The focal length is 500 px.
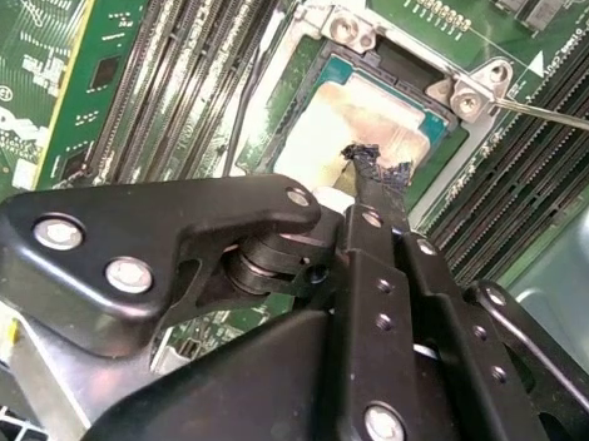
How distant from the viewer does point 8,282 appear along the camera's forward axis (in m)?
0.069

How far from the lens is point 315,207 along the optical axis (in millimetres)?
115

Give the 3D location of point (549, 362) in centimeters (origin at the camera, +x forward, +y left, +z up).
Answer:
(10.1, -5.4, -3.0)

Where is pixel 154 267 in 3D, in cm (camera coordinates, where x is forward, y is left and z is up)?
(7.5, 2.1, -0.7)

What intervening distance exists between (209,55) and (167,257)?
9.8 centimetres

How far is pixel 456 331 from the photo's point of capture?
9.1 centimetres

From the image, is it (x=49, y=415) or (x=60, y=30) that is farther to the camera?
(x=60, y=30)

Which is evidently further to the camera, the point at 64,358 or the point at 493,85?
the point at 493,85

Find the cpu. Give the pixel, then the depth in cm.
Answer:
[333,124], 16.2 cm

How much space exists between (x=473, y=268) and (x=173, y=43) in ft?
0.452

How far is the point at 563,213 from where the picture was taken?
182mm

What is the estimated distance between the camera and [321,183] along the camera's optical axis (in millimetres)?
173

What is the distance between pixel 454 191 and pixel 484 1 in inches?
2.55

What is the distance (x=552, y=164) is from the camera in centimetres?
17.0

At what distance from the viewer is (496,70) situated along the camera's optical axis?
0.157 meters

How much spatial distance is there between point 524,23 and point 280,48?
76 mm

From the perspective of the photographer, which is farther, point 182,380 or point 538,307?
point 538,307

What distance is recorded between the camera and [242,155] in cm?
17.6
